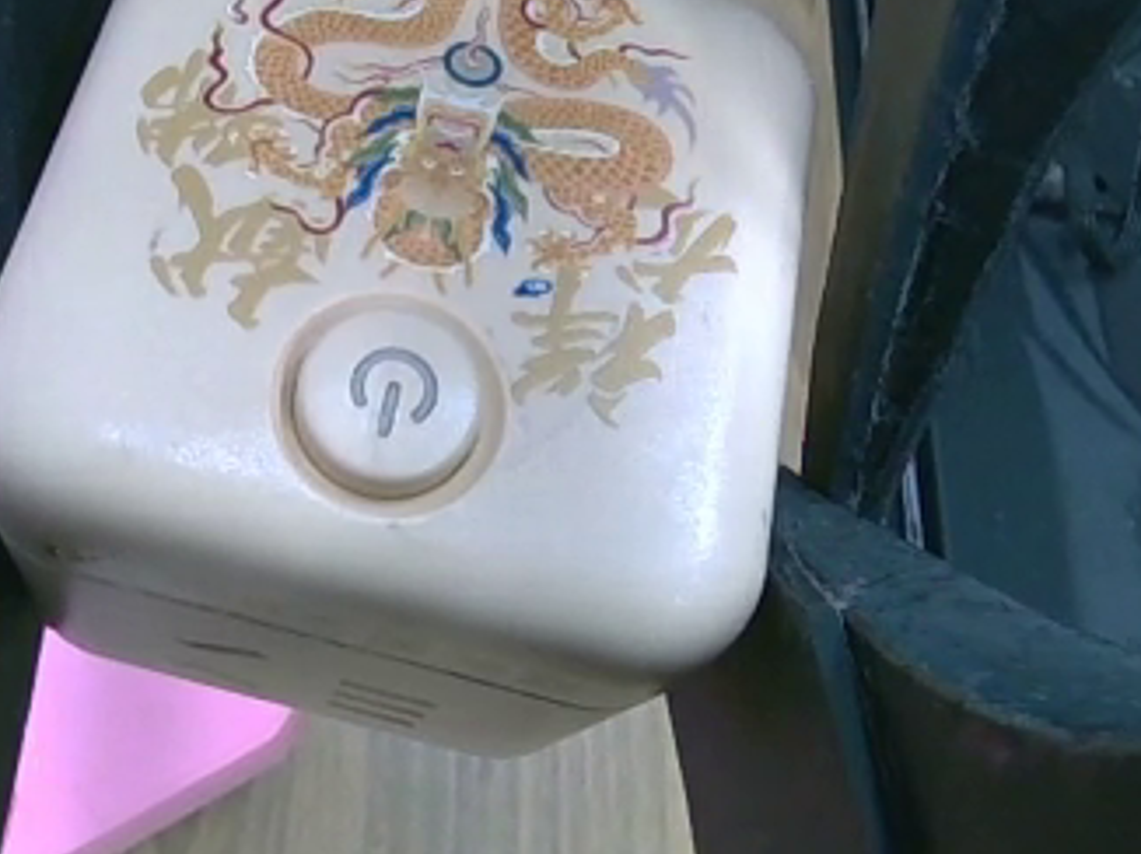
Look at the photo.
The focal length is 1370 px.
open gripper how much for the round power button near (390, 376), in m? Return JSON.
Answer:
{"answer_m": 0.013}
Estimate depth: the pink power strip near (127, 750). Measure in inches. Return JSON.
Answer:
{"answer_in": 11.1}
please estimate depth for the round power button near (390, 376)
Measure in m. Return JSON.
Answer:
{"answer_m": 0.094}
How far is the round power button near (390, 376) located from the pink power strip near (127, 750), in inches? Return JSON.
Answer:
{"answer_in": 8.5}
